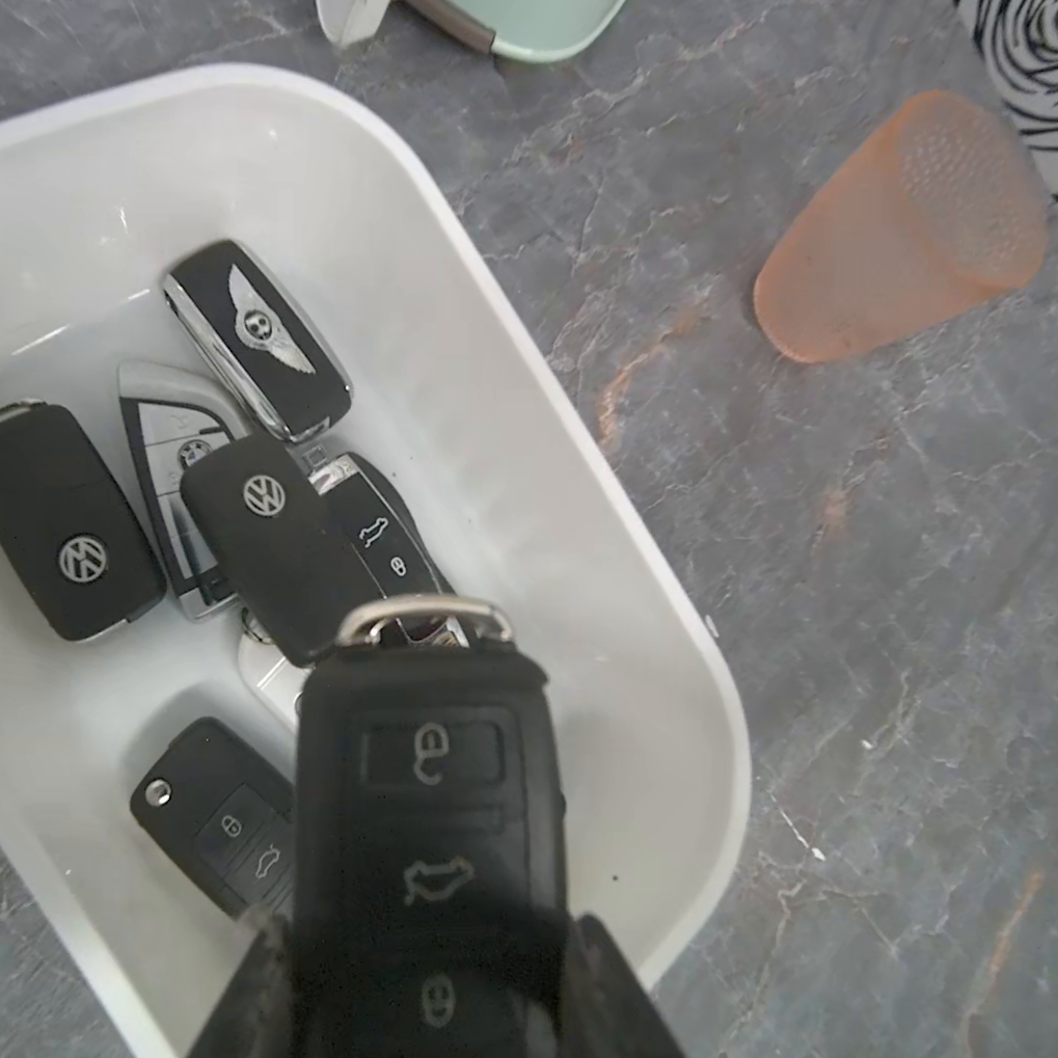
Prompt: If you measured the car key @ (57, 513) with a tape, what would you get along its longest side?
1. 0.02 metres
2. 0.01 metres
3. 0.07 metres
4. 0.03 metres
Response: 3

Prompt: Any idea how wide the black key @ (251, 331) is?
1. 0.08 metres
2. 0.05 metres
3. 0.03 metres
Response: 3

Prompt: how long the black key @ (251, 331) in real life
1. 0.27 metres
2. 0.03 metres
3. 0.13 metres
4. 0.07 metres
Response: 4

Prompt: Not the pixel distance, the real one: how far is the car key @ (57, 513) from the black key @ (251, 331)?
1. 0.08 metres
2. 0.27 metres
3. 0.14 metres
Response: 1

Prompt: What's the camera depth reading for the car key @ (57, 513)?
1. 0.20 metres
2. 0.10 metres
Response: 1

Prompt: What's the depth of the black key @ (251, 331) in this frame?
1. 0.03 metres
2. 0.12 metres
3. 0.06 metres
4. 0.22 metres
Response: 4

